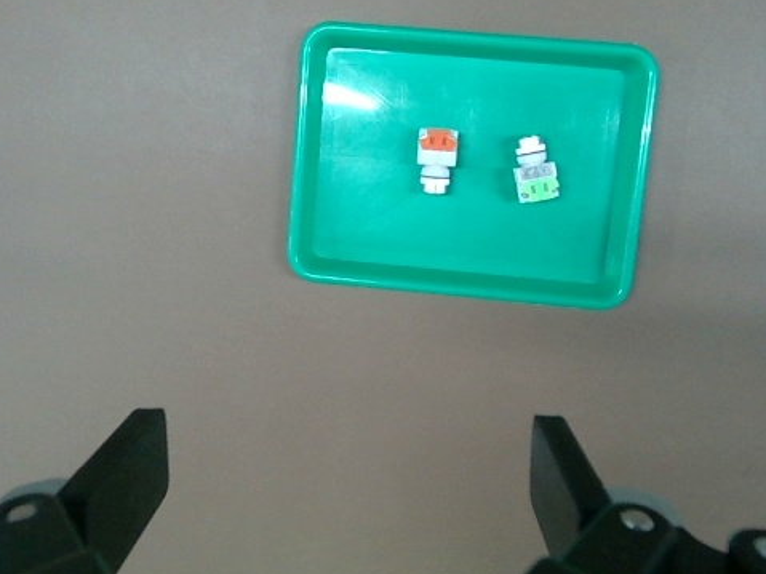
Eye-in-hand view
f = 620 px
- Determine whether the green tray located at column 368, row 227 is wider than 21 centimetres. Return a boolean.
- True
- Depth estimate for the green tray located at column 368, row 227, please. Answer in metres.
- Around 0.631 metres
